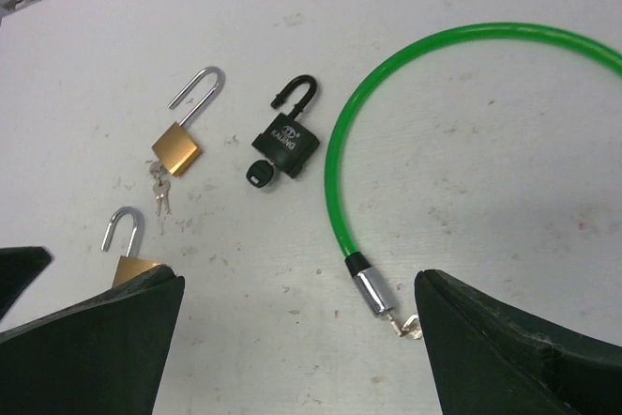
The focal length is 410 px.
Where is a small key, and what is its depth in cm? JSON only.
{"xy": [161, 187], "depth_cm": 49.2}
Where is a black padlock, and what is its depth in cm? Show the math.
Location: (288, 143)
Edge pixels: (266, 184), (315, 79)
Apparent size = √((315 − 266)² + (184 − 79)²) = 116 px
Physical size ≈ 12.4 cm
Distance from the camera = focal length × physical size ÷ apparent size = 410 × 12.4 ÷ 116 = 43.8 cm
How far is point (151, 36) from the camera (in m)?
0.574
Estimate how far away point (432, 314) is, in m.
0.131
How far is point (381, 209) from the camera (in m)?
0.381
